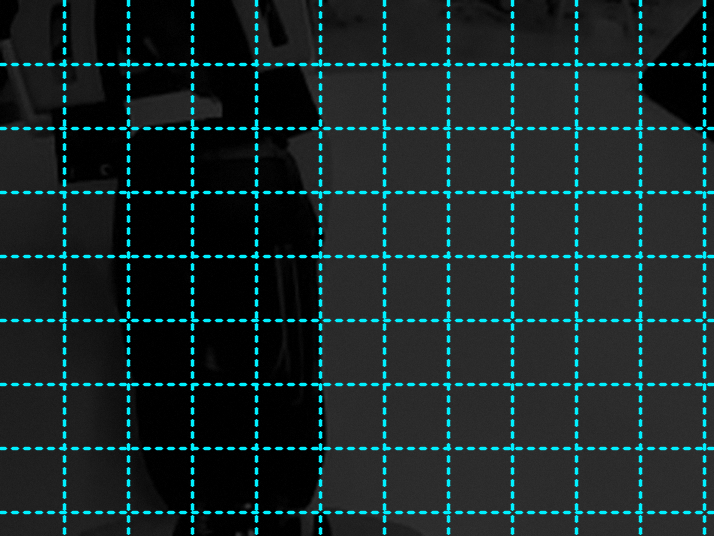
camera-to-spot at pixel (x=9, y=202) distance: 0.29 m.
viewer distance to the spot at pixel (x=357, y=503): 0.14 m.
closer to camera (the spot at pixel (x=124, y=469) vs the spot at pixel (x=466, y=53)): The spot at pixel (x=124, y=469).
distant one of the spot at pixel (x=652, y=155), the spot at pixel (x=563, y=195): The spot at pixel (x=652, y=155).
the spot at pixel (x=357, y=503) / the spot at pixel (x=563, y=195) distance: 0.21 m.
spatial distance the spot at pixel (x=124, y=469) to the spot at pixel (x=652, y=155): 0.35 m.
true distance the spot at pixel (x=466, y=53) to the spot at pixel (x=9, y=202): 3.16 m.
